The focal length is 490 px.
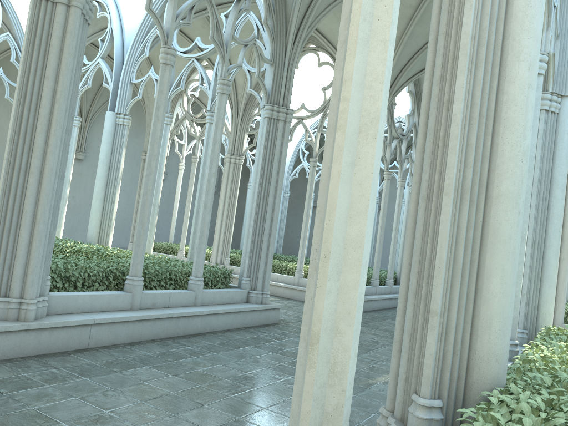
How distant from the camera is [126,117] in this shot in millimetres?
11727

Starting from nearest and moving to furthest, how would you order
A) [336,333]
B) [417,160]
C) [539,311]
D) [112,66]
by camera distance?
[336,333], [417,160], [539,311], [112,66]

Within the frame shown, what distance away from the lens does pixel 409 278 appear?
10.2 ft

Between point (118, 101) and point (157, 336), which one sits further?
point (118, 101)

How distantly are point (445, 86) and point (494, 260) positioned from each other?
108 centimetres

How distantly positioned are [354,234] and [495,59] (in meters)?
1.93

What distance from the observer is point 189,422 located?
3.98 m

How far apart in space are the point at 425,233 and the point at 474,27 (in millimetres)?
1221

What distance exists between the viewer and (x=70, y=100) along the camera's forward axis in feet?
18.3

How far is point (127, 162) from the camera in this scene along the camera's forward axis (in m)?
22.2

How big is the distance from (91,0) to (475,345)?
553cm

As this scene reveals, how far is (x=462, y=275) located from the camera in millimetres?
2786

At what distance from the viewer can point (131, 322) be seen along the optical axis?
6.35 metres

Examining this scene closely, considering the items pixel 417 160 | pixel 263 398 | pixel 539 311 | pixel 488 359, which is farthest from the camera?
pixel 539 311

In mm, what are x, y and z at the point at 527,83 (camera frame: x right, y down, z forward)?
(1411, -751, 2853)

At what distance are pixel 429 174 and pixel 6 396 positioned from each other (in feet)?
12.3

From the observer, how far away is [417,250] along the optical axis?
3.01 m

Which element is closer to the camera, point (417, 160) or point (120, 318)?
point (417, 160)

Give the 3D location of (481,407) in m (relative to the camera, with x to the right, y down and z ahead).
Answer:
(0.90, 0.89, 2.24)

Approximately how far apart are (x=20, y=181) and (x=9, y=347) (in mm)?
1721

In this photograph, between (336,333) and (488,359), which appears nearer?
(336,333)

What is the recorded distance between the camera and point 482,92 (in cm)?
285

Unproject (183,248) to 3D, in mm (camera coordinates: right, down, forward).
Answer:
(-3360, 1201, 16510)
